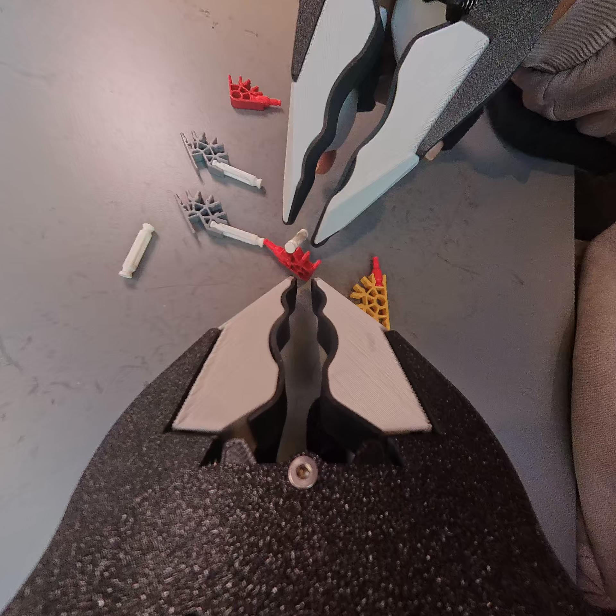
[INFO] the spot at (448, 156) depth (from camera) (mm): 219
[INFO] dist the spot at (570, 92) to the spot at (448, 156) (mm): 76
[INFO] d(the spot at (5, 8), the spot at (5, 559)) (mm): 321
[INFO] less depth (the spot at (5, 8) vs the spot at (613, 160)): spot at (5, 8)
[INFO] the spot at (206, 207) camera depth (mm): 159
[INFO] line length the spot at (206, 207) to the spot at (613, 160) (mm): 373
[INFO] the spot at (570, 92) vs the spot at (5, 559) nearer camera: spot at (5, 559)
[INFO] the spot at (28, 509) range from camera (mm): 112
